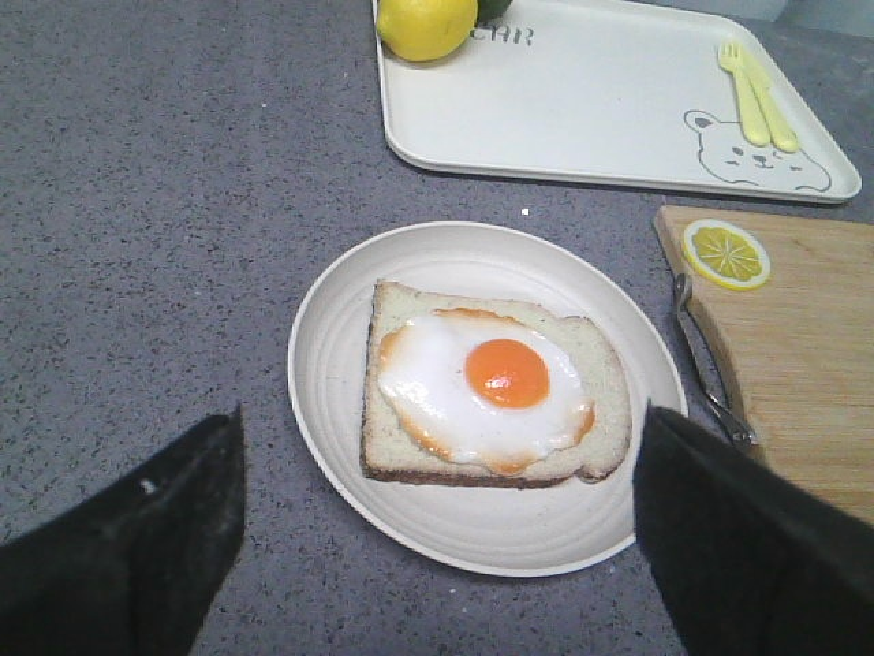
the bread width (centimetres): 13.2
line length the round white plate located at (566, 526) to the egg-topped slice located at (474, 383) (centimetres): 7.6
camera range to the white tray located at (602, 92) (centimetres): 55.1
